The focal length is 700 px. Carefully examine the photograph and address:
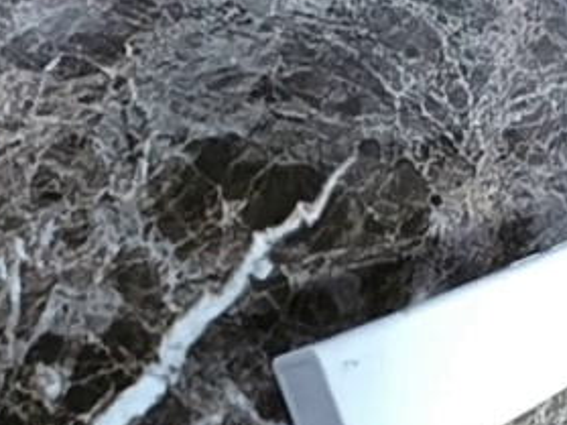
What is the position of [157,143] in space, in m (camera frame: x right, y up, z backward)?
(-0.026, 0.015, -0.143)

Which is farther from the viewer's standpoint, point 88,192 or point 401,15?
point 401,15

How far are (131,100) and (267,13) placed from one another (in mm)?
43

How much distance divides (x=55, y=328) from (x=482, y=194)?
4.36 inches

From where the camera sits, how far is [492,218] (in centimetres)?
17.5

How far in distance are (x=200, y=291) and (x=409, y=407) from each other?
4.7 cm

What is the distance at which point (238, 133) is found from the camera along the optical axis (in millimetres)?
152

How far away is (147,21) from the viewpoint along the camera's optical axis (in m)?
0.152

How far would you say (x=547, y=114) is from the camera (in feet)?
0.649

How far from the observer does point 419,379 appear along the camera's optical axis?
12.2 cm

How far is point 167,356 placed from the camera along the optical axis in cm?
13.0

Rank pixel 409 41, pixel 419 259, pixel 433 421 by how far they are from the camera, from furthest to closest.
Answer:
pixel 409 41 → pixel 419 259 → pixel 433 421

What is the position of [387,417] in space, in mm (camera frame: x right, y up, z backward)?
(18, -35, -116)

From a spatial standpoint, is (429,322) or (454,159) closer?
(429,322)

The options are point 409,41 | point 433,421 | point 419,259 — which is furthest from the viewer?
point 409,41

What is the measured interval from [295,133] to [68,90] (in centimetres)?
5.1

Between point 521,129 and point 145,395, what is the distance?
0.419ft

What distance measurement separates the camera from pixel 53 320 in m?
0.123

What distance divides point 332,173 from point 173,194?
38mm

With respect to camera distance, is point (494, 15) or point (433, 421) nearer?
point (433, 421)

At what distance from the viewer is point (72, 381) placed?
121 millimetres

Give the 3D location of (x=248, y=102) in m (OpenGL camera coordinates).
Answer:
(-0.008, 0.025, -0.155)

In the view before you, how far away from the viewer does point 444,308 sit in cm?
12.9
